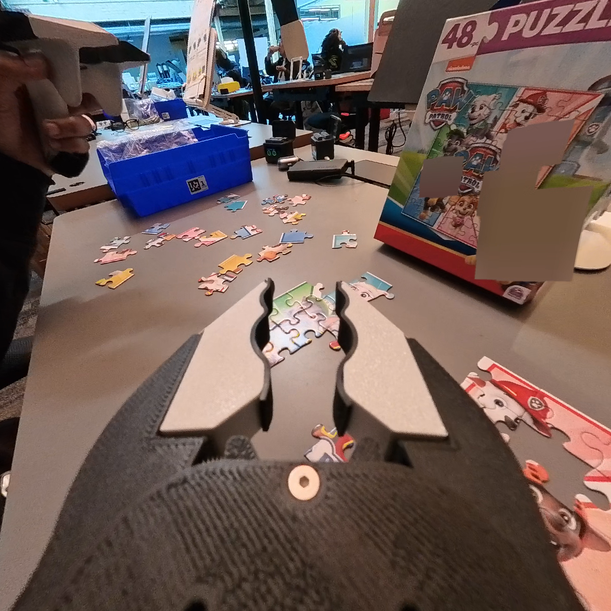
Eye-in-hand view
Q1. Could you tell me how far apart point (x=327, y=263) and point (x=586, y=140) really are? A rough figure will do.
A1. 24 cm

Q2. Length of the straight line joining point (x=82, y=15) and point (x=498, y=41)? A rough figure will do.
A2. 648 cm

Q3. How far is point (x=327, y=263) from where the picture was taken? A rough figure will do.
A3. 34 cm

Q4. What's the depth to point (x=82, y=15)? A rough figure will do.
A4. 382 cm

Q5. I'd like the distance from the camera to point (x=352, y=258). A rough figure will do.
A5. 34 cm

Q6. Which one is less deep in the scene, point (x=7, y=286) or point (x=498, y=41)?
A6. point (x=498, y=41)

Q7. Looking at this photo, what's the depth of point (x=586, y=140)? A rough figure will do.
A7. 19 cm

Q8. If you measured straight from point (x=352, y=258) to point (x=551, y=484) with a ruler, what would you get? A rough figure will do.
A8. 27 cm

